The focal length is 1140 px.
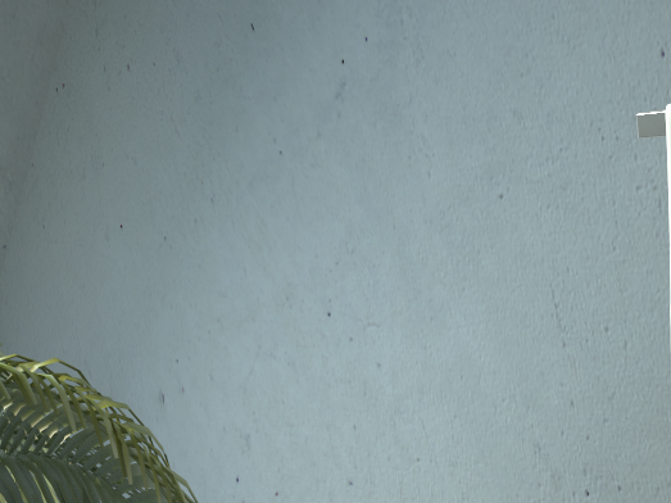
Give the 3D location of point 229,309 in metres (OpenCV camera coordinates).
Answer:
(-0.20, 0.11, 2.16)

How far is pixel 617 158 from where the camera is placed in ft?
5.19

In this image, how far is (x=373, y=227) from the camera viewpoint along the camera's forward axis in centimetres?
189

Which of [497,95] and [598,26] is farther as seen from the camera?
[497,95]

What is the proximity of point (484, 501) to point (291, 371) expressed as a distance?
0.44 m

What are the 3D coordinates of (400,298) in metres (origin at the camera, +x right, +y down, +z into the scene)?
(0.11, 0.08, 1.88)

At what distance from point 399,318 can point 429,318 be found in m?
0.06

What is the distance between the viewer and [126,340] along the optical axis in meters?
2.38

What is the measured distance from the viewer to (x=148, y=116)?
2212 mm

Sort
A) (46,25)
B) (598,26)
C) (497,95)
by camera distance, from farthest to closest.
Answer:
(46,25)
(497,95)
(598,26)

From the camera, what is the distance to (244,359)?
2151mm

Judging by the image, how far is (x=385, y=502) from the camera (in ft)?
6.49

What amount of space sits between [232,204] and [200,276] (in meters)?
0.18

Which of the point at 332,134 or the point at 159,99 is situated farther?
the point at 159,99

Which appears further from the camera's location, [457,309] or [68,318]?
[68,318]

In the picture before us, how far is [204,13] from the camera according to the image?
206 cm

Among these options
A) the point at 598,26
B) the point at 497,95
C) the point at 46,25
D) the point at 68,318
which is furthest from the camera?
the point at 68,318

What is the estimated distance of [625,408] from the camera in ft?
5.39

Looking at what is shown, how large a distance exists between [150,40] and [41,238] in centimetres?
60

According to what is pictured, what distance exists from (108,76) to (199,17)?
30 centimetres

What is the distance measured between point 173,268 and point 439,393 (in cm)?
65

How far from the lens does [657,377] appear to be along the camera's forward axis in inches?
63.1

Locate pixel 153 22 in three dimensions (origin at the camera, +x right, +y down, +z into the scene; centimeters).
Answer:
(-35, -44, 215)
